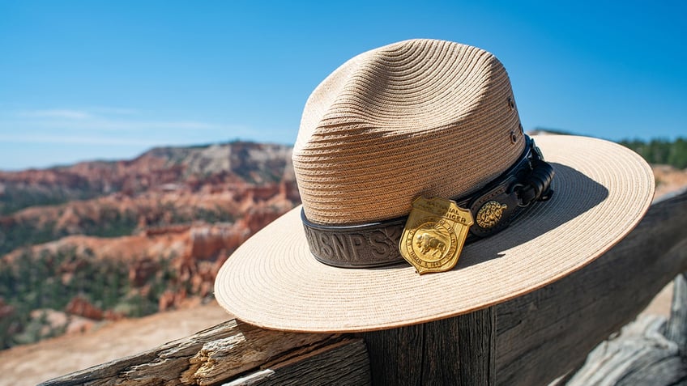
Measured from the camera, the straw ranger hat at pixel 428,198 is 41 centimetres away.
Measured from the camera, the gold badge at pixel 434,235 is 39 centimetres away.
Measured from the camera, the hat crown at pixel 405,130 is 40 centimetres away.
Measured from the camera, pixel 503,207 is 43 centimetres away.
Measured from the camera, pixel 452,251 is 39 centimetres away.
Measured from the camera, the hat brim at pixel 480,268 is 39 centimetres away.
